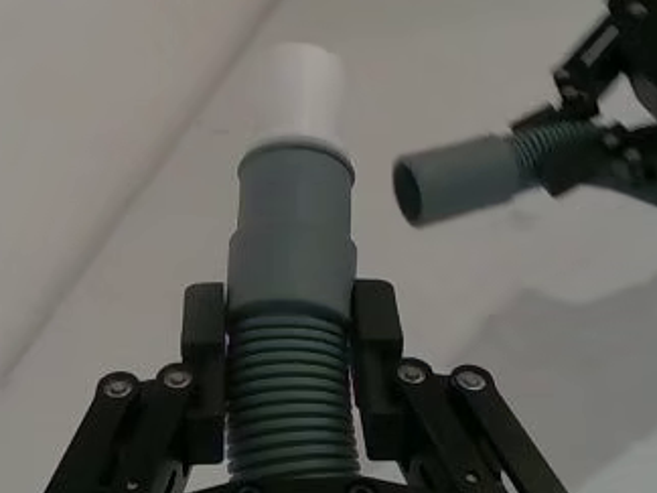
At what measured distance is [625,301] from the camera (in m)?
0.363

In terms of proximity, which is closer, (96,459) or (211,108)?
(96,459)

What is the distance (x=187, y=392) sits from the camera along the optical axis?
14.5cm

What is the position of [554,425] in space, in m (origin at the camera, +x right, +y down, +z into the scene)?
(0.089, 0.070, 0.327)

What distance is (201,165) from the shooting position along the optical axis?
0.565 meters

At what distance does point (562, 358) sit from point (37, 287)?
0.313 metres

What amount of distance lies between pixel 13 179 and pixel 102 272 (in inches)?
3.22

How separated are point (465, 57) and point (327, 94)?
16.57 inches

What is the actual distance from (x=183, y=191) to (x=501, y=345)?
26.4cm

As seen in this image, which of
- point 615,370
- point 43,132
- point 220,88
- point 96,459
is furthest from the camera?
point 220,88

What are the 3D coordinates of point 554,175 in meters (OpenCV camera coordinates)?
(0.080, -0.026, 0.291)

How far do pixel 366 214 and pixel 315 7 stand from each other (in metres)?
0.300

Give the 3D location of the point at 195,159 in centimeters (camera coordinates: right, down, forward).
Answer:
(-9.7, -6.4, 57.4)

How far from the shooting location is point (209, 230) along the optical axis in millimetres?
511

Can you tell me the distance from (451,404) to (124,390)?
0.193 feet

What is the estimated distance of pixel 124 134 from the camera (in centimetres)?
54.5

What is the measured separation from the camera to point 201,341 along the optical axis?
0.153 meters

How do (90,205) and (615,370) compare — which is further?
(90,205)

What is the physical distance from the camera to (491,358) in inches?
14.35

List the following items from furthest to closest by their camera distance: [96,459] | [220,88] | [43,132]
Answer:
[220,88], [43,132], [96,459]

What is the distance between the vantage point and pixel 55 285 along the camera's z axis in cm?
49.9

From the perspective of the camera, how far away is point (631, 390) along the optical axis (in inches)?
12.89

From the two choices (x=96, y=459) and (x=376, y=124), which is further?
(x=376, y=124)
